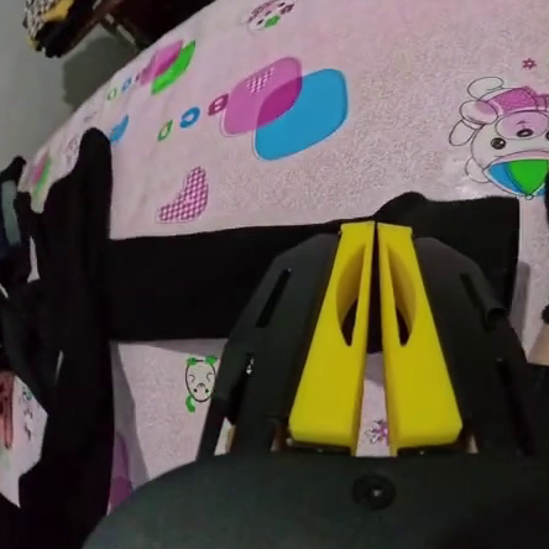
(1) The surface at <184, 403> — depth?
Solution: About 35.0 cm
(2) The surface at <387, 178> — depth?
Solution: About 27.7 cm
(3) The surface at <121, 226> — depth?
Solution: About 51.6 cm
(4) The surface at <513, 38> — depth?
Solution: About 23.3 cm
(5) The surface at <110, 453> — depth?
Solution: About 39.6 cm
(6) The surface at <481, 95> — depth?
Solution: About 24.2 cm
